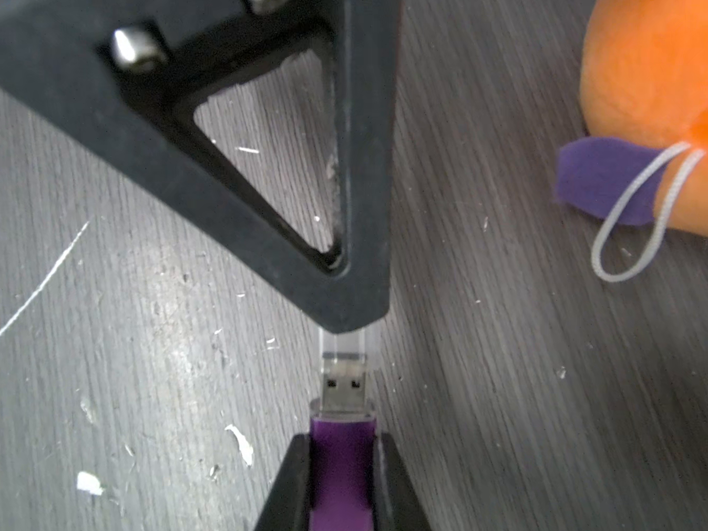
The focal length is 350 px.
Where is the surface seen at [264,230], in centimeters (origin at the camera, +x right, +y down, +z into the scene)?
(-1.7, -0.6, 6.4)

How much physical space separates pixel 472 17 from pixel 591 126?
0.251ft

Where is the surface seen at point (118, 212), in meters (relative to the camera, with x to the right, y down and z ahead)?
(-0.103, -0.022, 0.150)

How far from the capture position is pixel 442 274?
14.4 cm

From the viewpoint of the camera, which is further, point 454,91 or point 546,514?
point 454,91

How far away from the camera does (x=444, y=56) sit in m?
0.156

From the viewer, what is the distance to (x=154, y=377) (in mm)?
141

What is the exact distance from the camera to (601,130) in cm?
11.5

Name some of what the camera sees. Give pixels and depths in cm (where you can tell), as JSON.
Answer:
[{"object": "purple drive", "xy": [344, 476], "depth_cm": 9.1}, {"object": "clear cap", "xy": [346, 347]}]

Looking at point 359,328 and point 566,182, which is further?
point 566,182

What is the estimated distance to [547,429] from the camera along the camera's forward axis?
0.137 metres

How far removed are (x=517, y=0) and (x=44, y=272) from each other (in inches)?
9.37

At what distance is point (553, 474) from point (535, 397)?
0.025 m

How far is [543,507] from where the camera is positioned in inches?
5.26

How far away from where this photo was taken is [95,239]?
149 millimetres

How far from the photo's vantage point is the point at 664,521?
0.133 metres

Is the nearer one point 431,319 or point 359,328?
point 359,328
